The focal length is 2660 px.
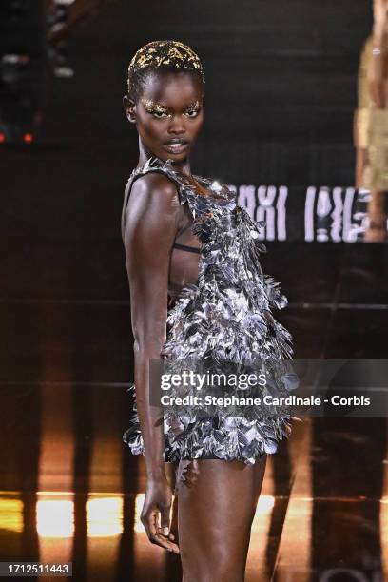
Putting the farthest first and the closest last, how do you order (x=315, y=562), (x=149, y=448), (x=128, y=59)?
(x=128, y=59) > (x=315, y=562) > (x=149, y=448)

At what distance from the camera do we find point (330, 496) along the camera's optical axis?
431 inches

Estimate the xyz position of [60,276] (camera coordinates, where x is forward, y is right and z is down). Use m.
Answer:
(17.89, -0.90, -0.10)

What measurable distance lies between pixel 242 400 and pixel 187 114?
720 millimetres

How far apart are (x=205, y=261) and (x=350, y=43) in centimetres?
3079

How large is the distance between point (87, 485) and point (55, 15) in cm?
2977

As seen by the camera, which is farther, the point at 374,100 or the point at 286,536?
the point at 374,100

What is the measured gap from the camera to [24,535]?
10031mm

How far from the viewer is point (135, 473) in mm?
11453

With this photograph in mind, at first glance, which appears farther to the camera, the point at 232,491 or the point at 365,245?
the point at 365,245

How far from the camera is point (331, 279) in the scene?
17531 mm

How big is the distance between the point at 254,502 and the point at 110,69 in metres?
27.6

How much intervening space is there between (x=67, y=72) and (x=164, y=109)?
27.7 metres

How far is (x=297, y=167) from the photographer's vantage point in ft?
76.2

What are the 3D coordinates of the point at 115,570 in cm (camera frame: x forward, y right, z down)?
(945, -28, 99)

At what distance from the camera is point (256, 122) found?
2742 cm

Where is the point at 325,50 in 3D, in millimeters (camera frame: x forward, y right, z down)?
(36250, 1795, -3273)

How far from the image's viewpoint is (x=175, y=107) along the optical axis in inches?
252

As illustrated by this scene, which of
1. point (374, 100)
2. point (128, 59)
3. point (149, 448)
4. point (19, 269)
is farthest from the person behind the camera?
point (128, 59)

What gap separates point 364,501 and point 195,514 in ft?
14.8

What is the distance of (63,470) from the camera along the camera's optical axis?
37.8ft

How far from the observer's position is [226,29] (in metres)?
40.1
